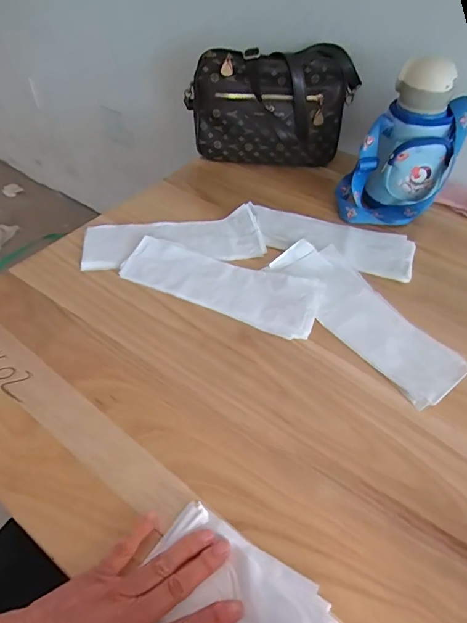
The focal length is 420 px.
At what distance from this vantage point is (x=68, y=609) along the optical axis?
28.8 cm

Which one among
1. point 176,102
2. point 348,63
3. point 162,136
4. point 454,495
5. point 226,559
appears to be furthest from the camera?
point 162,136

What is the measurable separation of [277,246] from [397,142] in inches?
8.40

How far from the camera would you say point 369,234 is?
0.631m

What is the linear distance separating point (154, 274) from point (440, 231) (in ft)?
1.434

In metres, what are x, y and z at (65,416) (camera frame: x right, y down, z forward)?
(-0.169, 0.106, 0.426)

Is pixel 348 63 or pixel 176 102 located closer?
pixel 348 63

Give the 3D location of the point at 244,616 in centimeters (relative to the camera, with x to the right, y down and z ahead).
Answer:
(0.8, 22.6, 31.4)

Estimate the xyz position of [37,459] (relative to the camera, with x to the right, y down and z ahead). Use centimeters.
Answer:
(-18.3, 13.8, 39.6)

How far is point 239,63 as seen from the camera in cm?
64.5

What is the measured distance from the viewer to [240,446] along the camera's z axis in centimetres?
41.3

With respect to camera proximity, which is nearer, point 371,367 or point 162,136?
point 371,367

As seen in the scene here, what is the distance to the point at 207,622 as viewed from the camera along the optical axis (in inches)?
11.96

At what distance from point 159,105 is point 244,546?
132.4 centimetres

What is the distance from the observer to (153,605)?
0.303m

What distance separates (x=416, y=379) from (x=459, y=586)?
0.192 meters

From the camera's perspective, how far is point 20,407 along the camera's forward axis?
0.429 m

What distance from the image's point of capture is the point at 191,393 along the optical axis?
44.5 cm

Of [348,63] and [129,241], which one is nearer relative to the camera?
[129,241]

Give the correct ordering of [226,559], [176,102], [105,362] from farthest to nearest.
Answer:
[176,102] > [105,362] > [226,559]

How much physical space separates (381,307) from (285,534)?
29.1 centimetres

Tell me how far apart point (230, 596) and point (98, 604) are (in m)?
0.097

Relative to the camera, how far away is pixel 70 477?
1.270ft
